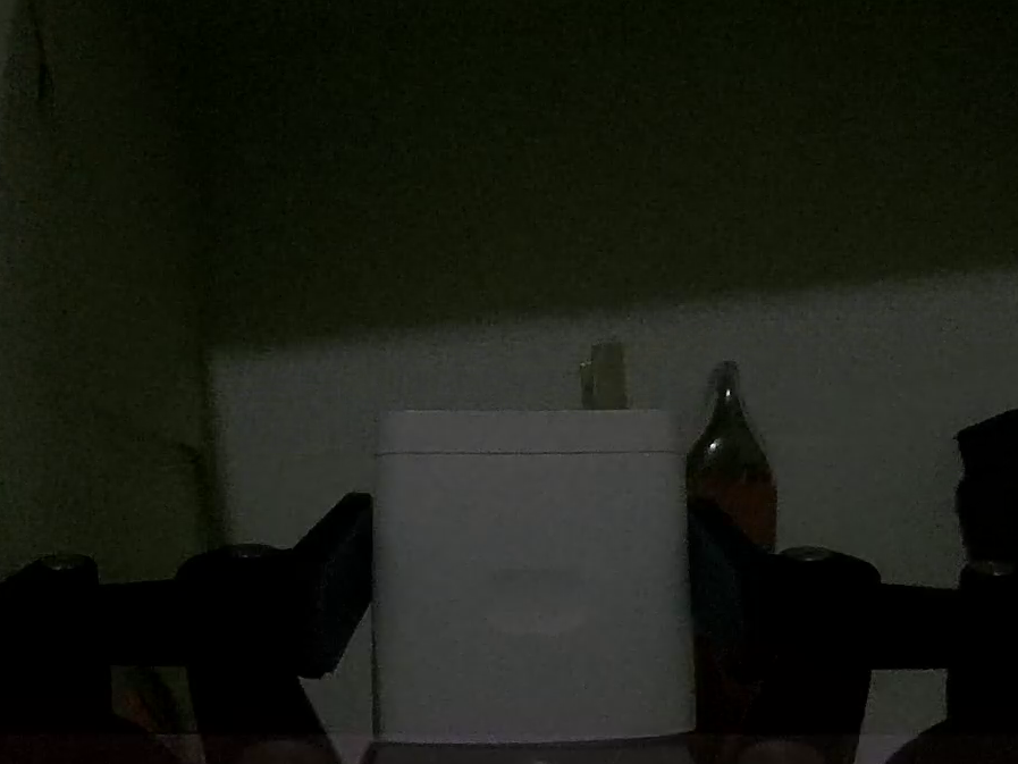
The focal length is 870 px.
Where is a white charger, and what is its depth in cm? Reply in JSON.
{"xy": [531, 584], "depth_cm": 12.0}
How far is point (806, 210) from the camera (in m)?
0.252
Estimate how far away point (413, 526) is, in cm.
12.2
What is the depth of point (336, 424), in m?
0.231
